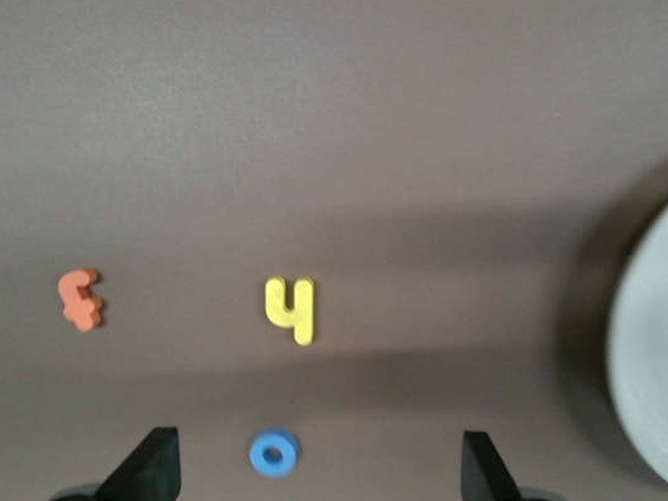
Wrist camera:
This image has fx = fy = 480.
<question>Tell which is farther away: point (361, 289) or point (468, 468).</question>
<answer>point (361, 289)</answer>
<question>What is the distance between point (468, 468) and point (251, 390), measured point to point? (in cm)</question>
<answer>14.9 centimetres</answer>
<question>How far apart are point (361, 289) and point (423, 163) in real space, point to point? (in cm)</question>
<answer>6.9 centimetres</answer>
